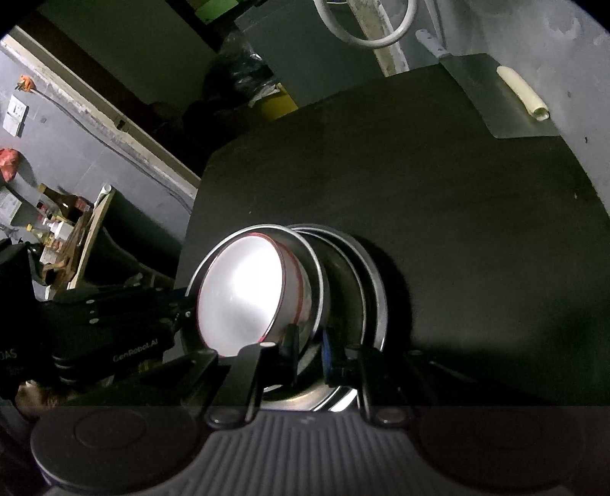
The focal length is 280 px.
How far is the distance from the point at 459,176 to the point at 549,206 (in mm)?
86

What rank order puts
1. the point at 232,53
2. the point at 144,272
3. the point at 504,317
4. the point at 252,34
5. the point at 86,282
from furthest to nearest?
the point at 232,53
the point at 144,272
the point at 86,282
the point at 252,34
the point at 504,317

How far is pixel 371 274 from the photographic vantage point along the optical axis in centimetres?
17.4

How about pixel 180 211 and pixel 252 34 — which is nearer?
pixel 252 34

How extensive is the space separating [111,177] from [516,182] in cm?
105.3

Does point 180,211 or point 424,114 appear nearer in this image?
point 424,114

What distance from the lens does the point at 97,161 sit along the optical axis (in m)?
0.692

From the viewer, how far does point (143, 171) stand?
772 mm

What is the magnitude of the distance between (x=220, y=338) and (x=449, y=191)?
211 millimetres

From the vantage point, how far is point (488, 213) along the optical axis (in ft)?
0.621

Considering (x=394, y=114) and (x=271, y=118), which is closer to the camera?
(x=394, y=114)

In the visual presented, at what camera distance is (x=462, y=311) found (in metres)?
0.174

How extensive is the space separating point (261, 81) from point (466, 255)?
155.0 cm

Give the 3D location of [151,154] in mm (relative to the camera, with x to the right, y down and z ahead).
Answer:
(-485, -338, 733)

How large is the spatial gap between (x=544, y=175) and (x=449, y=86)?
0.168 m

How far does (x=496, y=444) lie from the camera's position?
3.8 centimetres

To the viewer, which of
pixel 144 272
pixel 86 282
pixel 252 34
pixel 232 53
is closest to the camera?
pixel 252 34

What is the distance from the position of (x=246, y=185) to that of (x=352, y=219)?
17.3 centimetres

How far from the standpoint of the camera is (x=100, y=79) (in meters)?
0.535

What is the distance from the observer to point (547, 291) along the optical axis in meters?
0.144

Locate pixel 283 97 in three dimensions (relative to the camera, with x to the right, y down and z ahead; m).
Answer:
(-0.141, -0.926, 1.377)

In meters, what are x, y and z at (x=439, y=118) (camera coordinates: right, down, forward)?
(0.140, -0.156, 0.250)

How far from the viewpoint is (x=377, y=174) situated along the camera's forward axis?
261 mm
